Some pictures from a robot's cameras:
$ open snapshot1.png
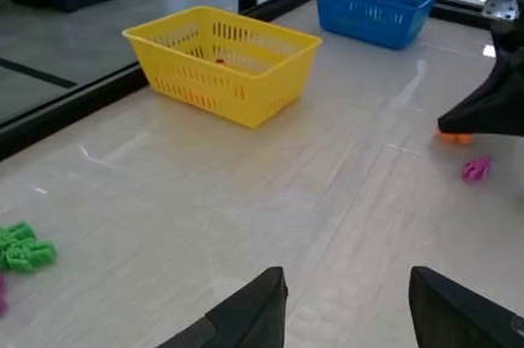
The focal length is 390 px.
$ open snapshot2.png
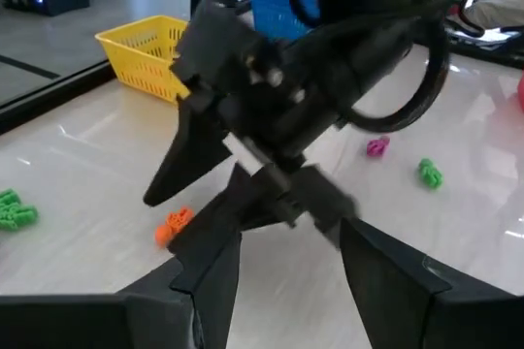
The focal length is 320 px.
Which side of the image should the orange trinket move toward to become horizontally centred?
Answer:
right
